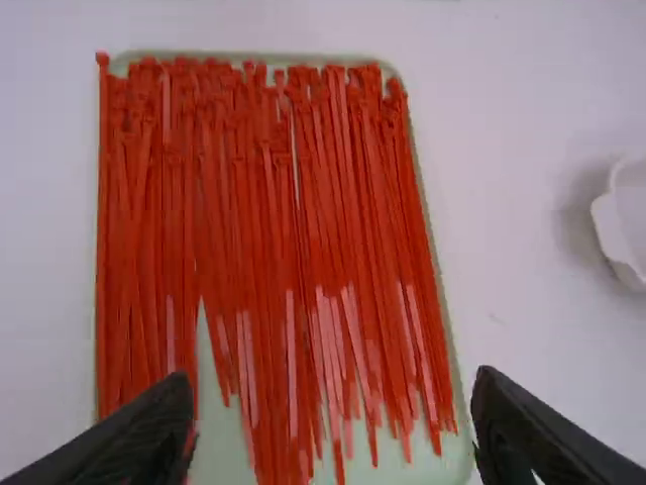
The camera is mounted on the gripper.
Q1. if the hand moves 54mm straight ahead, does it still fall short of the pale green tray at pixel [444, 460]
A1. yes

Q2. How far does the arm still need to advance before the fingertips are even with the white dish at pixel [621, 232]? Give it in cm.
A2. about 24cm

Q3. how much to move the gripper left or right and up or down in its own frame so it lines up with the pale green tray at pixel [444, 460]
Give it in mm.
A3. right by 86mm, down by 205mm

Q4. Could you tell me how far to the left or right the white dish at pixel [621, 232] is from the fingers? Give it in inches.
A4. right by 10in

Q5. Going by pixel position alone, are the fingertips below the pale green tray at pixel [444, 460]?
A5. no

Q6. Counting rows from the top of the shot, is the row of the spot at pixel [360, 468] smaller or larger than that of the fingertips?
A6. larger

